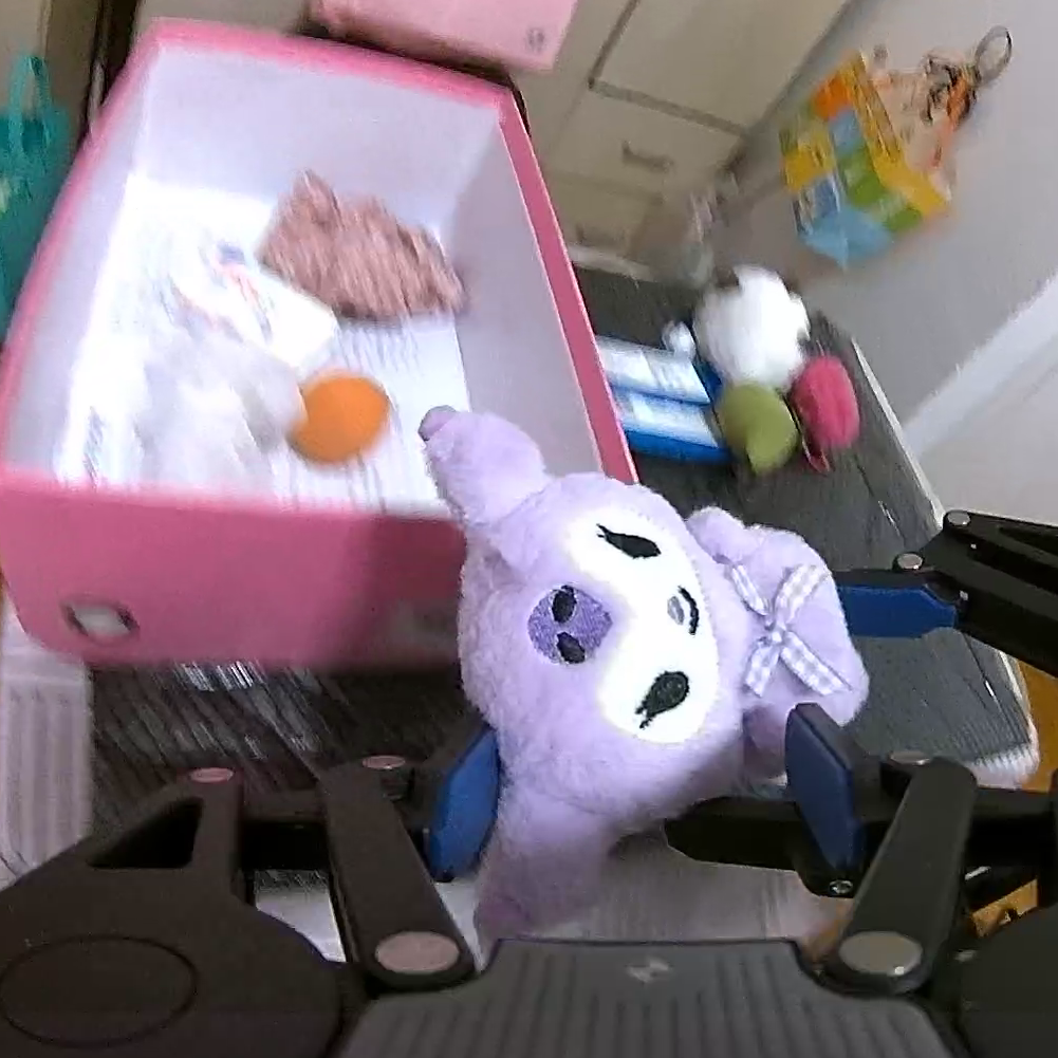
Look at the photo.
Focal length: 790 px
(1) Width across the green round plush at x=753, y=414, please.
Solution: ~4.0 cm
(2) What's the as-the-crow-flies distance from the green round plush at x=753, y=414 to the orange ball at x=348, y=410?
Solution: ~22.3 cm
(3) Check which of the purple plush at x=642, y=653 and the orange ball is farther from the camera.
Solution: the orange ball
